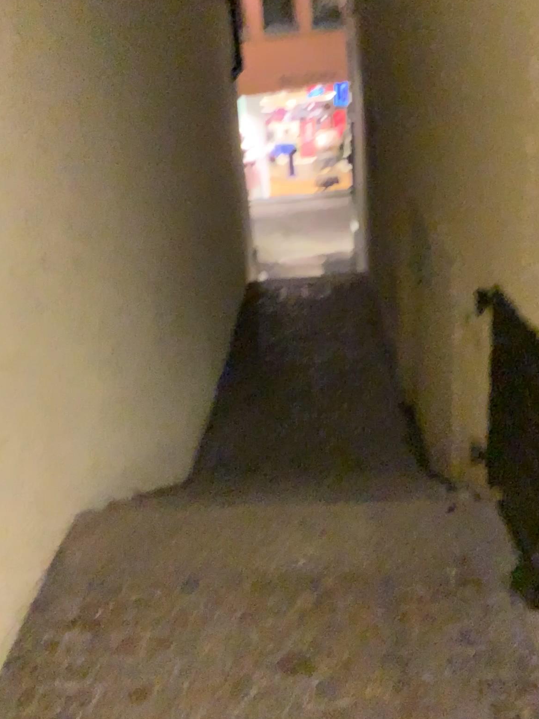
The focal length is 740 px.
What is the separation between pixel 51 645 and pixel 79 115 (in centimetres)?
172

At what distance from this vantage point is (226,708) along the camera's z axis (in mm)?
1641

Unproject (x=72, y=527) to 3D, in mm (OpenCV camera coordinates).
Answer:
(-608, 519, 2321)

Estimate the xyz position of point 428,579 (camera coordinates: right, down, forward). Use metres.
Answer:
(0.42, 0.58, 1.97)

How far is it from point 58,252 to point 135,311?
2.91 ft

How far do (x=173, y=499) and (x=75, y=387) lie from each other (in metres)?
0.59

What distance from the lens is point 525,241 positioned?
73.3 inches

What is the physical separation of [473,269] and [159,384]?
1.65 metres

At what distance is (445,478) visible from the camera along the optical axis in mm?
3478

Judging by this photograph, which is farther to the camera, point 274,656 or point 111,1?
point 111,1

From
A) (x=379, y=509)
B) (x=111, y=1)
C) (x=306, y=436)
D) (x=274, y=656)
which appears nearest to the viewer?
(x=274, y=656)

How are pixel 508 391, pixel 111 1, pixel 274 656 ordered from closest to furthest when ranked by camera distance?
pixel 274 656
pixel 508 391
pixel 111 1

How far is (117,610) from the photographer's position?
195 cm

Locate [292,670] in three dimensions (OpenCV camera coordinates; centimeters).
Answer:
(5, 72, 172)

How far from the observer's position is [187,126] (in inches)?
188

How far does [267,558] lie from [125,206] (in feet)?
5.60

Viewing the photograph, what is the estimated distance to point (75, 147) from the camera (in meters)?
2.54

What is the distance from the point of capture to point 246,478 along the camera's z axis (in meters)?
3.47

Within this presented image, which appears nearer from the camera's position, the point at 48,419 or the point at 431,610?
the point at 431,610

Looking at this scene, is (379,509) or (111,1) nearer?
(379,509)

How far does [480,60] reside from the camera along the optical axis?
7.04ft

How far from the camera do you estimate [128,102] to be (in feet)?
10.7

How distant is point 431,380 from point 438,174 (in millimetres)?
1210
